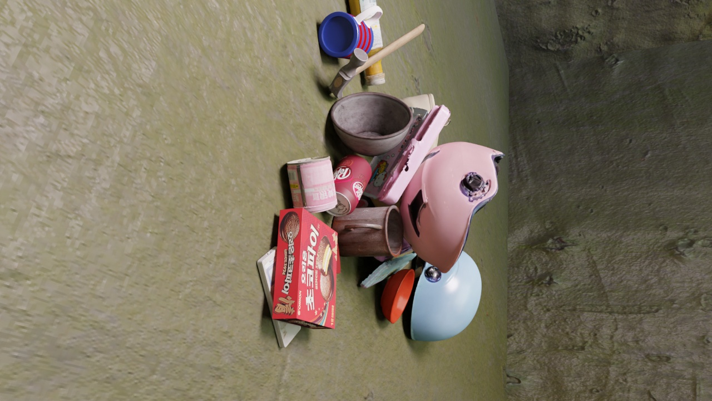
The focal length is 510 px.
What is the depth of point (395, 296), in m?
1.067
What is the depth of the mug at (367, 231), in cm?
89.1
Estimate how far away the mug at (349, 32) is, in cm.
89.2
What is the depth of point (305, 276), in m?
0.733
